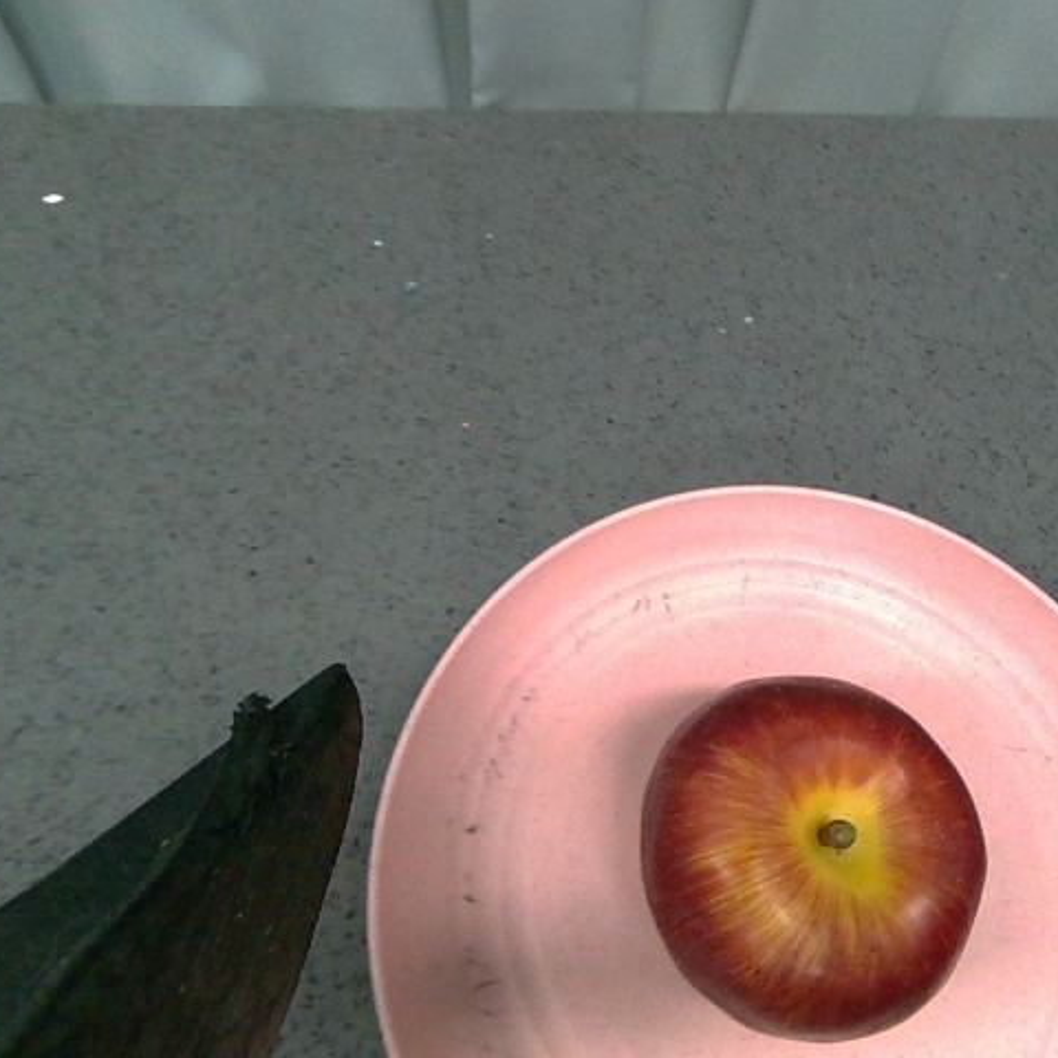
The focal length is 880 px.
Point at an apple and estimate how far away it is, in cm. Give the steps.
Pixel: (812, 849)
Edge pixels: (642, 858), (984, 858)
Span in the image = 984 - 642 = 342 px
True span ≈ 7.5 cm
Distance from the camera = focal length · true span / span in the image = 880 · 7.5 / 342 = 19.3 cm
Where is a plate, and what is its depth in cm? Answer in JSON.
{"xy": [514, 942], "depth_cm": 23.3}
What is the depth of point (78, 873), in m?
0.07
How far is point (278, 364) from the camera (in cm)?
33.9
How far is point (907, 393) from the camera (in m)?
0.36
